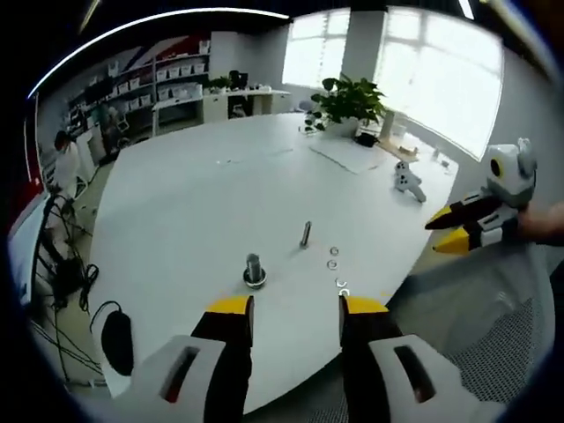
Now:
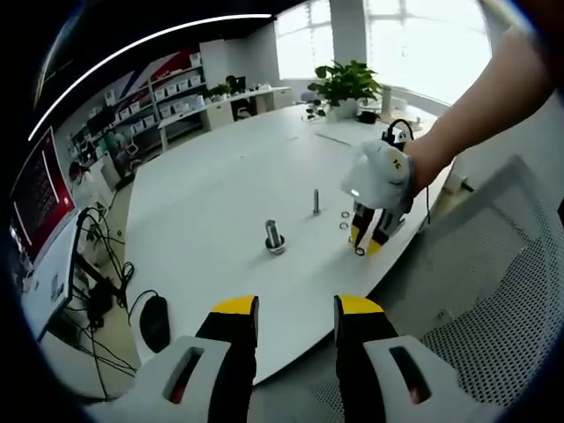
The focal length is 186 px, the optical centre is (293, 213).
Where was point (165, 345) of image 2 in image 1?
[130, 367]
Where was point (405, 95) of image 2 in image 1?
[406, 122]
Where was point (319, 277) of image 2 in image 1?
[300, 321]
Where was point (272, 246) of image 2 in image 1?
[251, 280]
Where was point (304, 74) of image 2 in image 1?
[307, 82]
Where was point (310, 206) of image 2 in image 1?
[298, 238]
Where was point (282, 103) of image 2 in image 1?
[279, 108]
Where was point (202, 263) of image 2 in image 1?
[170, 284]
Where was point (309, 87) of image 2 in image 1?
[312, 97]
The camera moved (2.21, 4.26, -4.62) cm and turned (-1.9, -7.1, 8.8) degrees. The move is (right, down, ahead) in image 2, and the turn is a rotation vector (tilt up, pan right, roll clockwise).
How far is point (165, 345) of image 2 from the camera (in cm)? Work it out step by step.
In image 1: (130, 367)
Lens distortion: too large to triangulate
Depth by eye ≈ 19.2 cm
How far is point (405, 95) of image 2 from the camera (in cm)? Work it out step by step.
In image 1: (406, 122)
Lens distortion: too large to triangulate
Depth by eye ≈ 177.1 cm
